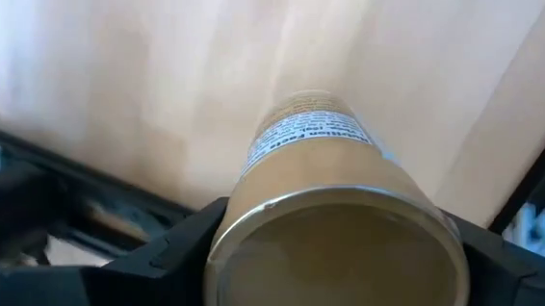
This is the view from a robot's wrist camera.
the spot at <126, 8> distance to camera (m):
0.232
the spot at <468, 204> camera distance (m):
0.223
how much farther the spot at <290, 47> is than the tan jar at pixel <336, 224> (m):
0.148
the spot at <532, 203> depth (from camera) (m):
0.210
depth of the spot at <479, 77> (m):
0.197
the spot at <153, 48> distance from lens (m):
0.237
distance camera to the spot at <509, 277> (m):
0.059
